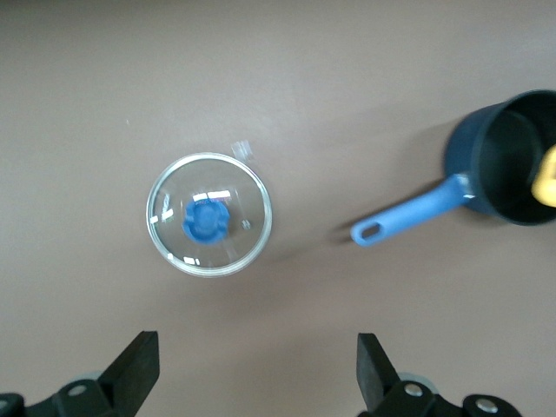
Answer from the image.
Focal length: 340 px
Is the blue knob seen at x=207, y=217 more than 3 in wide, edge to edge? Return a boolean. False
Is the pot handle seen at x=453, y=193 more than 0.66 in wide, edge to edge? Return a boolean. True
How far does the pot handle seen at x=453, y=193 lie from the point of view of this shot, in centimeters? 41.4 cm from the camera.
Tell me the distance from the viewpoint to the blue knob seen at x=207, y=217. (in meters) Roughly 0.425 m from the viewpoint.
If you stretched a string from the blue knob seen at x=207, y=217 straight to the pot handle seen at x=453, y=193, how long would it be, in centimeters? Roughly 30.7 cm.
